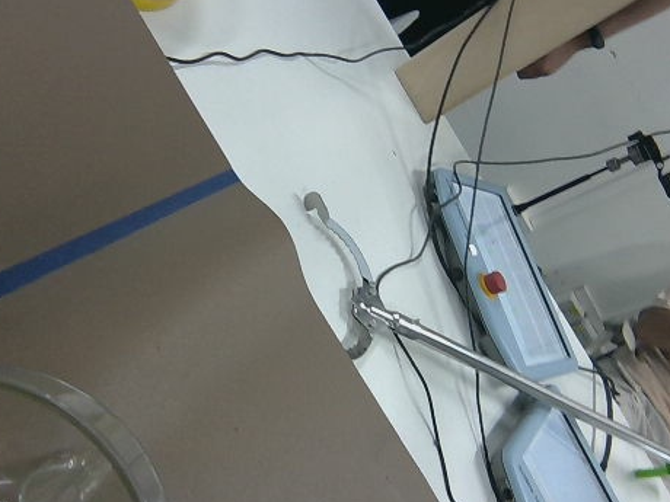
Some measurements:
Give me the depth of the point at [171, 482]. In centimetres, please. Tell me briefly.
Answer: Roughly 30.0 cm from the viewpoint.
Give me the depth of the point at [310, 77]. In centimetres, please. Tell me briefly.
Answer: Roughly 76.0 cm from the viewpoint.
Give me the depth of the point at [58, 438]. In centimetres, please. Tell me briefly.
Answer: Roughly 26.8 cm from the viewpoint.
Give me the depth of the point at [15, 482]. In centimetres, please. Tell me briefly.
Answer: Roughly 24.9 cm from the viewpoint.
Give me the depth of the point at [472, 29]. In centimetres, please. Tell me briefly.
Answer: Roughly 88.8 cm from the viewpoint.
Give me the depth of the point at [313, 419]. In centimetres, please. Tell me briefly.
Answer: Roughly 38.5 cm from the viewpoint.
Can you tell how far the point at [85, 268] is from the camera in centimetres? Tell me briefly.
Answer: Around 30.9 cm.
